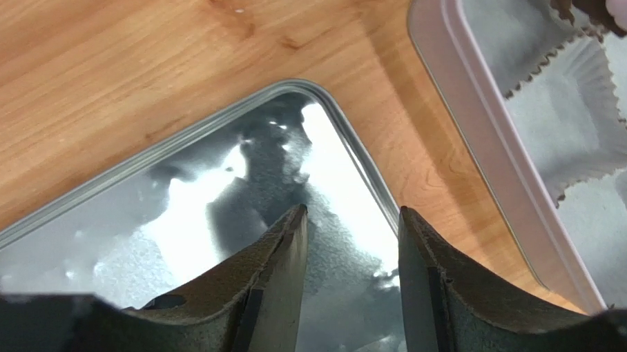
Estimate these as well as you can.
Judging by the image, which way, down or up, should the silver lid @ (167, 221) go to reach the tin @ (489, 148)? Up
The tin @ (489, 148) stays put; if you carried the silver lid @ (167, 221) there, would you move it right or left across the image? Right
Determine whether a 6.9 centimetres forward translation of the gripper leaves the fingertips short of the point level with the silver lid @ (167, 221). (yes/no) No
